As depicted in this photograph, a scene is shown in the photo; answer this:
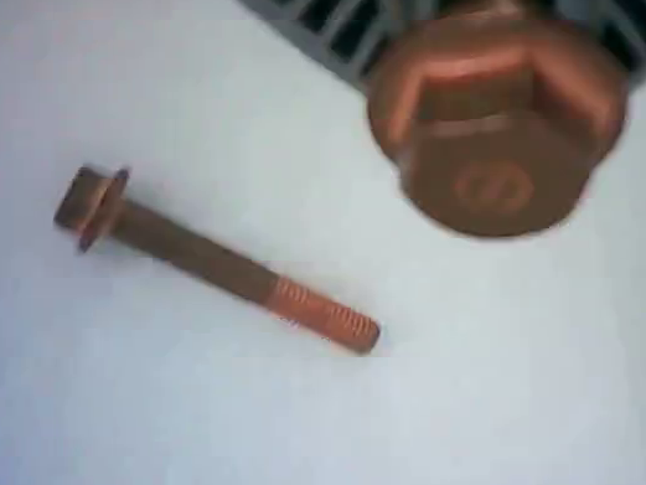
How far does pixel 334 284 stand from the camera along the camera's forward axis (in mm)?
289

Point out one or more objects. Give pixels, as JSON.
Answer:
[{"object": "held bolt", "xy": [496, 128]}]

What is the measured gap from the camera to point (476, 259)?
0.273 meters

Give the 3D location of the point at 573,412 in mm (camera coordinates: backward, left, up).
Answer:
(-261, -116, -79)

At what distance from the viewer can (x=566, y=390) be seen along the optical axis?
0.262 meters

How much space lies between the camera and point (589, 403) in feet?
0.852

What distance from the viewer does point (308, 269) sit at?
0.292 m

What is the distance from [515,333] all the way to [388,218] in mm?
82

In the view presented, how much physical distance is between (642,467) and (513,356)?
7.2 centimetres

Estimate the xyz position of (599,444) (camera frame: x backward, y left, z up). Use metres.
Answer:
(-0.258, -0.127, -0.093)

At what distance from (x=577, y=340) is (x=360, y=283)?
0.346 feet

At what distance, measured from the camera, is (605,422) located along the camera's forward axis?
25.8 centimetres

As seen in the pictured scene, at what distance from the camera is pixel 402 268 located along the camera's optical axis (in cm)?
28.2

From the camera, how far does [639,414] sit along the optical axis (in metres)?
0.254

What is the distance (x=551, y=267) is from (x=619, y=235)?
3.3 centimetres
